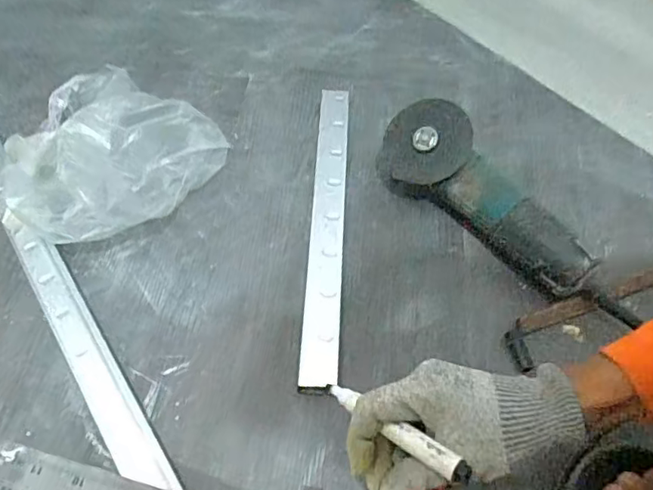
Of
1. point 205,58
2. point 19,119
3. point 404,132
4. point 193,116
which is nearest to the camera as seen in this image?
point 404,132

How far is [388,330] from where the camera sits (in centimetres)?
58.6

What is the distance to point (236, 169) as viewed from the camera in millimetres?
725

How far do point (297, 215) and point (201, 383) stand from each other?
22.5 cm

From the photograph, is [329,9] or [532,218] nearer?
[532,218]

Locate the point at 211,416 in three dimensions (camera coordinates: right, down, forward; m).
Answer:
(-0.111, 0.164, 0.538)

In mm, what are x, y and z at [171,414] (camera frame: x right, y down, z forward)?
(-148, 162, 535)

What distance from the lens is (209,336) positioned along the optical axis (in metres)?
0.59

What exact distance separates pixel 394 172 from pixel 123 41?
0.47 m

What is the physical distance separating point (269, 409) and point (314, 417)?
0.04 metres

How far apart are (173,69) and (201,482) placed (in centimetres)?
60.0

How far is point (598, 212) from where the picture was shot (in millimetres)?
674

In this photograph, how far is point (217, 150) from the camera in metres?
0.72

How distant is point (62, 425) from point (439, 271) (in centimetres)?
42.1

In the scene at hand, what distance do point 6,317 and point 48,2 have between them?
704 millimetres

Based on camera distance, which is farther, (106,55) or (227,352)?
(106,55)

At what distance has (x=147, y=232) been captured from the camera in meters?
0.67

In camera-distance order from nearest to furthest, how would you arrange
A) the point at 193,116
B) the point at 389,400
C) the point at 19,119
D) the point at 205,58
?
the point at 389,400, the point at 193,116, the point at 19,119, the point at 205,58

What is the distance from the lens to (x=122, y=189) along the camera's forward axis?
62.9 cm

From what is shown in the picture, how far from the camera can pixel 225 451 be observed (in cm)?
51.8

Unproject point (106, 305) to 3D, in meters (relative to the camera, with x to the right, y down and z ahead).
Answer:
(-0.238, 0.066, 0.607)

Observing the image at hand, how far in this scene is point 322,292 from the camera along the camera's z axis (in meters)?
0.60

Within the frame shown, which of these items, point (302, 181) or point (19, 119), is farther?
point (19, 119)
